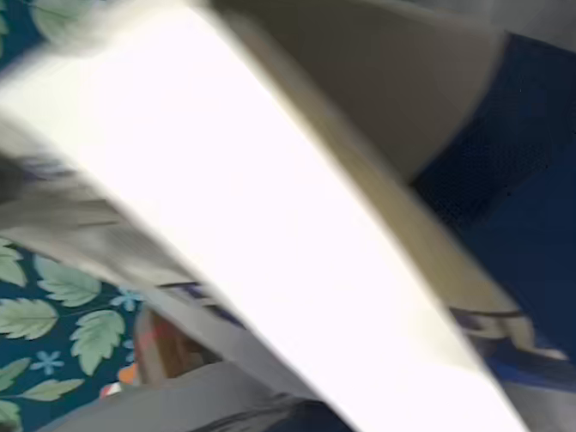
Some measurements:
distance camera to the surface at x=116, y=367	75.1 cm.
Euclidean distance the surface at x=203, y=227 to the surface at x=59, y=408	69.4 cm.
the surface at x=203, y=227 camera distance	12.4 cm.
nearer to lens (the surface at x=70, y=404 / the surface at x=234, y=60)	The surface at x=234, y=60.
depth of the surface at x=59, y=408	74.1 cm.
